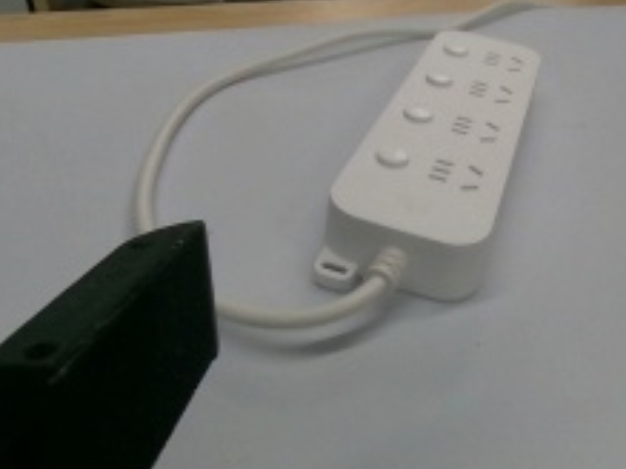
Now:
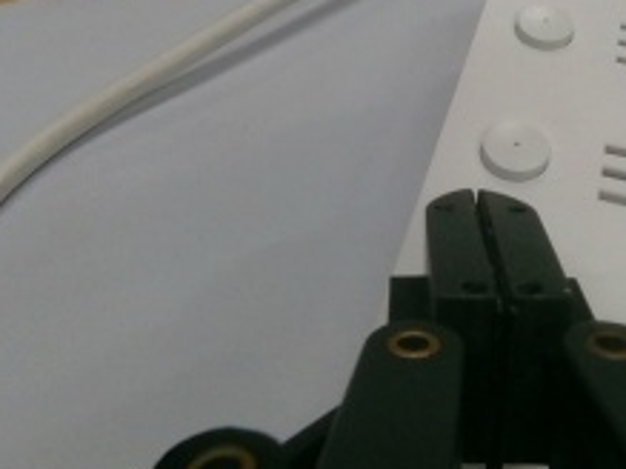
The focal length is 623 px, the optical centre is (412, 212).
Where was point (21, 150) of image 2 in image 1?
[218, 77]
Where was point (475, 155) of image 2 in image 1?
[422, 80]
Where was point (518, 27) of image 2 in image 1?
[444, 47]
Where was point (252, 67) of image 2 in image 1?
[319, 67]
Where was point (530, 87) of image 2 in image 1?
[446, 65]
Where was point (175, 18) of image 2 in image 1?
[281, 46]
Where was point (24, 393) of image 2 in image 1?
[228, 149]
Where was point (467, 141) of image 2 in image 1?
[419, 76]
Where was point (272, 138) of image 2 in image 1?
[330, 90]
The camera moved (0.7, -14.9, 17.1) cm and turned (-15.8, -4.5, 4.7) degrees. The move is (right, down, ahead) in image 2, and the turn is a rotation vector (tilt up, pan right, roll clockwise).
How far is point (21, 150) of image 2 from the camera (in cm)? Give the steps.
Match in image 1: (218, 77)
Lens distortion: small
With the camera's turn undone = (218, 77) rotated by (15.8, 4.5, -4.7) degrees = (235, -97)
Parallax in y = -97 − 150 = -247 px
Pixels from centre = -97 − 212 = -309 px
Depth = (focal length × move down − pixels from centre × move ahead) ÷ parallax = (623 × (-14.9) − (-309) × 17.1) ÷ (-247) = (-9282.7 − (-5283.9)) ÷ (-247) = -3998.8 ÷ (-247) = 16.2 cm
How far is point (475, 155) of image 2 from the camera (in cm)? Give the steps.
Match in image 1: (422, 80)
Lens distortion: small
With the camera's turn undone = (422, 80) rotated by (15.8, 4.5, -4.7) degrees = (455, -119)
Parallax in y = -119 − 155 = -274 px
Pixels from centre = -119 − 212 = -331 px
Depth = (focal length × move down − pixels from centre × move ahead) ÷ parallax = (623 × (-14.9) − (-331) × 17.1) ÷ (-274) = (-9282.7 − (-5660.1)) ÷ (-274) = -3622.6 ÷ (-274) = 13.2 cm
